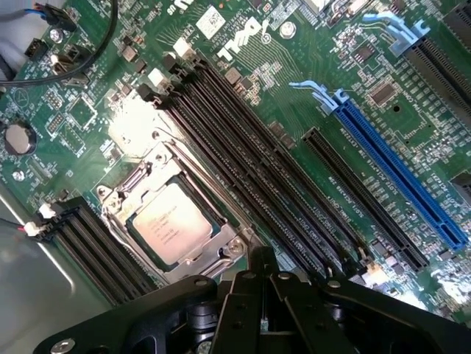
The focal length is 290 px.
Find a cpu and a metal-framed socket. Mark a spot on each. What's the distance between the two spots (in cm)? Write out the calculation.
Cpu: at (173, 225), depth ≈ 17.5 cm
Metal-framed socket: at (221, 254), depth ≈ 17.3 cm
Offset across the image ≈ 3.4 cm
Depth offset = 17.5 − 17.3 = 0.2 cm
Straight-line distance = √(offset across the image² + depth offset²) = √(3.4² + 0.2²) = 3.4 cm
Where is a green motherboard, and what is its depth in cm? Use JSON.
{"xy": [294, 73], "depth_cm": 14.9}
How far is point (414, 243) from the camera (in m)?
0.15
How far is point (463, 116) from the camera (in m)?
0.13
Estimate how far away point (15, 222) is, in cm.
20.1
